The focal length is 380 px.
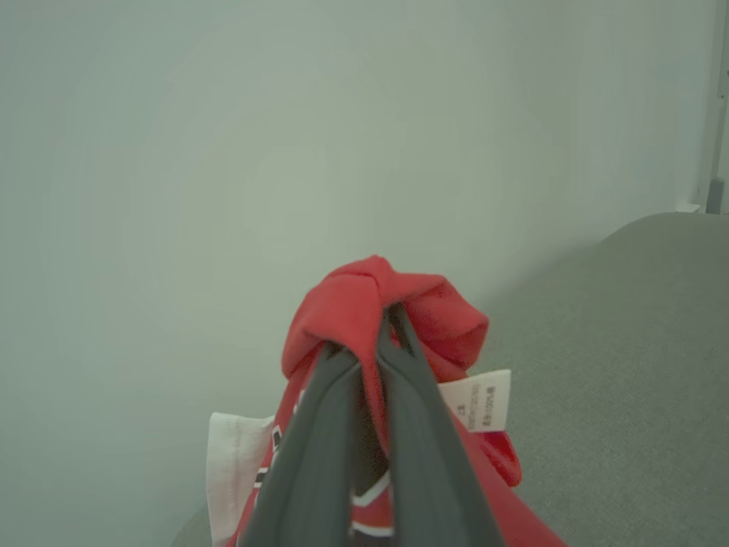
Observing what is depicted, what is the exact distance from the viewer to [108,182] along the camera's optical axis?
34.3cm

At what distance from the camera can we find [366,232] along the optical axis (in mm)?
509

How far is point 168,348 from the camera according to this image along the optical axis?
437 mm

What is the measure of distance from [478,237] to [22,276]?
573mm

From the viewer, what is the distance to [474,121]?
519 mm

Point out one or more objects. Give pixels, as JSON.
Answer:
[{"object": "bunched red jersey", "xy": [351, 299]}, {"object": "seat", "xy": [670, 365]}]

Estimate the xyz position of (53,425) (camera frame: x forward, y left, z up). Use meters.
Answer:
(0.397, 0.342, -0.168)

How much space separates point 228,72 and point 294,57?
0.070 metres

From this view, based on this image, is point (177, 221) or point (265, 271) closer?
point (177, 221)

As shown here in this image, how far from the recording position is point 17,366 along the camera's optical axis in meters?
0.357

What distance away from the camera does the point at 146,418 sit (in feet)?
1.487

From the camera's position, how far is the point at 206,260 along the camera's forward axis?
1.381 feet

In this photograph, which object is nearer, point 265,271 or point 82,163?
point 82,163

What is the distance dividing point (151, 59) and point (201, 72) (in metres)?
0.043

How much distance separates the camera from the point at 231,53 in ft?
1.165

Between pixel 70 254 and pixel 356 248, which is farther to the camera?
pixel 356 248

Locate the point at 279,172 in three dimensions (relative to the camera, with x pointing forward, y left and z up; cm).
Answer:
(42.4, 9.7, 11.5)

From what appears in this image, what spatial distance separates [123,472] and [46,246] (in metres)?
0.304
